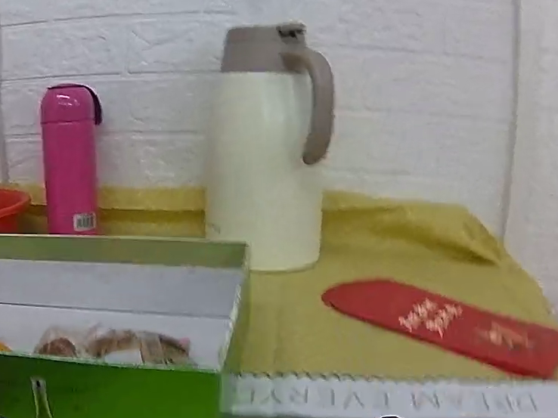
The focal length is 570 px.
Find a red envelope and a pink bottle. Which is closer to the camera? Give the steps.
Red envelope: pixel (514, 346), depth: about 40.5 cm
Pink bottle: pixel (69, 107), depth: about 60.7 cm
Compare the depths: 40.5 < 60.7
Answer: red envelope
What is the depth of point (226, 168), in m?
0.581
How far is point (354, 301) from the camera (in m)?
0.505
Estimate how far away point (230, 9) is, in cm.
61.9
